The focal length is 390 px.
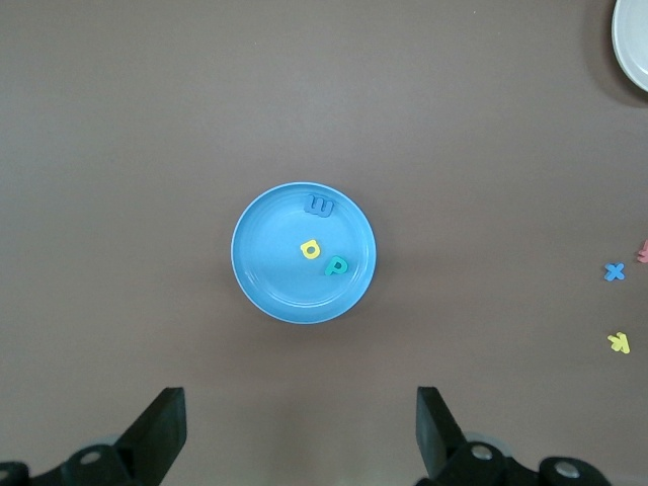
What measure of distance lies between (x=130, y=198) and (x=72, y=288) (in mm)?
163

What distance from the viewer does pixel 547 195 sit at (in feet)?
1.79

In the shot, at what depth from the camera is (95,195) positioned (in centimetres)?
54.7

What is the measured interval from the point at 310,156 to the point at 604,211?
1.383 ft

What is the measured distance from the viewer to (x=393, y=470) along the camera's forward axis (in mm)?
628

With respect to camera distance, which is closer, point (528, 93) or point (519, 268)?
point (528, 93)

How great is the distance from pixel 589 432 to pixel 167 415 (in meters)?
0.71

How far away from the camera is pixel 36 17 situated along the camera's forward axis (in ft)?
1.66

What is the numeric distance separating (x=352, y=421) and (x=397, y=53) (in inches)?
21.23

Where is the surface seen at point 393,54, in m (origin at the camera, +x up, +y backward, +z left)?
(0.253, -0.511, -0.087)

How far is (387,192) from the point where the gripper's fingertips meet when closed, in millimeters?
416

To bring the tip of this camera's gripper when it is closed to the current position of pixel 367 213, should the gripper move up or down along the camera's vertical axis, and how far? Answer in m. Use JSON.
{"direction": "up", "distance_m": 0.110}

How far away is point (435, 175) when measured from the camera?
540mm

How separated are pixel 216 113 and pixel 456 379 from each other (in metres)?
0.52

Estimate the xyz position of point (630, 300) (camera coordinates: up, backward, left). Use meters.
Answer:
(-0.078, -0.573, -0.447)

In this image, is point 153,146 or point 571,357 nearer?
point 153,146

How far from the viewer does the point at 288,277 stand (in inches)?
22.16

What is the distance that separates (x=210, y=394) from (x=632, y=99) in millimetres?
731

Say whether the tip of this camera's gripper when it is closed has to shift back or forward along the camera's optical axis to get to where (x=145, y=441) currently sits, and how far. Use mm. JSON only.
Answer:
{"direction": "back", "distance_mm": 47}

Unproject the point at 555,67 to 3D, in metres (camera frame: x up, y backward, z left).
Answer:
(0.238, -0.514, -0.301)

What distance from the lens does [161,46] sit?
1.675 feet

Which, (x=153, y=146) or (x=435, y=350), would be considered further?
(x=435, y=350)

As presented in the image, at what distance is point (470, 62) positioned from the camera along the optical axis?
51.3 cm

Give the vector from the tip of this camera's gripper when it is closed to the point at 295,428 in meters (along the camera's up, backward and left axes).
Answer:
(-0.223, -0.450, 0.040)

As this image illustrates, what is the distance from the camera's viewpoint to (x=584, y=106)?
52.3 cm
